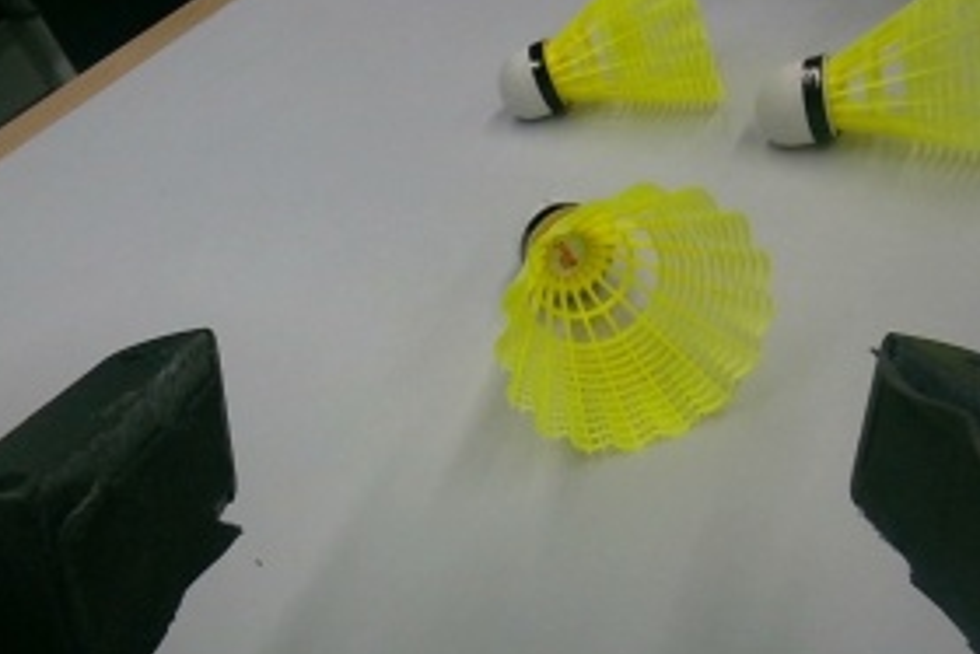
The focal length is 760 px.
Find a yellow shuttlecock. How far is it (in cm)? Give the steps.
Location: (631, 61)
Edge pixels: (517, 53), (709, 43)
Size in pixels = √((709 - 517)² + (53 - 43)²) = 192 px
Actual size ≈ 7.1 cm
Distance from the camera = focal length · actual size / size in pixels = 760 · 7.1 / 192 = 28.1 cm
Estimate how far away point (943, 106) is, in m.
0.23
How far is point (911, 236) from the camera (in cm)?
22.0
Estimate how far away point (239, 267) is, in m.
0.28
